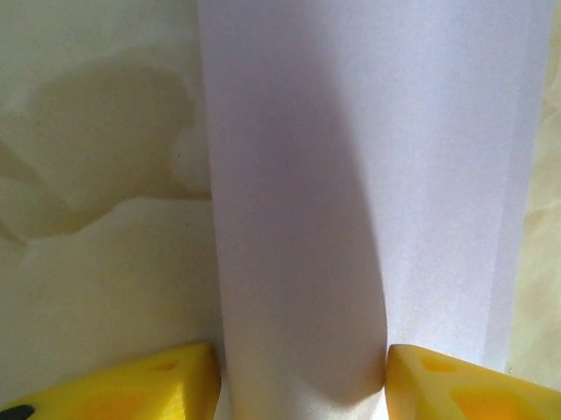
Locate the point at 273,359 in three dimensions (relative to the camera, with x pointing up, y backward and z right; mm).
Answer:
(-33, -95, -1)

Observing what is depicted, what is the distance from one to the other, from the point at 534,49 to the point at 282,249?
0.082m

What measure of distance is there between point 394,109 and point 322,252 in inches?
1.37

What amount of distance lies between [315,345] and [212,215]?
1.49 inches

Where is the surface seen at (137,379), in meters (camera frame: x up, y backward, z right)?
(-0.029, -0.075, -0.025)

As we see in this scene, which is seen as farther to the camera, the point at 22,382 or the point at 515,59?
the point at 515,59

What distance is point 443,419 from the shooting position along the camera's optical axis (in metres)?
0.061

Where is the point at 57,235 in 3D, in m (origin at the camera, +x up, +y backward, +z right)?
(-0.004, -0.075, -0.039)

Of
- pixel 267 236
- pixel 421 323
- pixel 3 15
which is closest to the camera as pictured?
pixel 3 15

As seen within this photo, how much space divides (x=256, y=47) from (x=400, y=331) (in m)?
0.077

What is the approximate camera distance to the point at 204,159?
0.081 m

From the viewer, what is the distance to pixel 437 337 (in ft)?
0.386

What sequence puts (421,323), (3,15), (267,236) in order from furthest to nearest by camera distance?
(421,323)
(267,236)
(3,15)

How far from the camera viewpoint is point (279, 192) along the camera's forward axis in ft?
0.283

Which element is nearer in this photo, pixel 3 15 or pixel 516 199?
pixel 3 15

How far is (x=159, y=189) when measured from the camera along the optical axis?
0.079 metres

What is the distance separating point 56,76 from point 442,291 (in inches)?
3.97

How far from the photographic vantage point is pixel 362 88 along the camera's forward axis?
0.088m

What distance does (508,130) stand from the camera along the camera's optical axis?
0.357 ft

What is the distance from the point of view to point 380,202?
0.097 m

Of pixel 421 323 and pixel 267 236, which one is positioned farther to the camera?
pixel 421 323

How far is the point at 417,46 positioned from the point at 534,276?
0.281 ft

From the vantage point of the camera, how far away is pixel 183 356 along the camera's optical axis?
0.276 ft
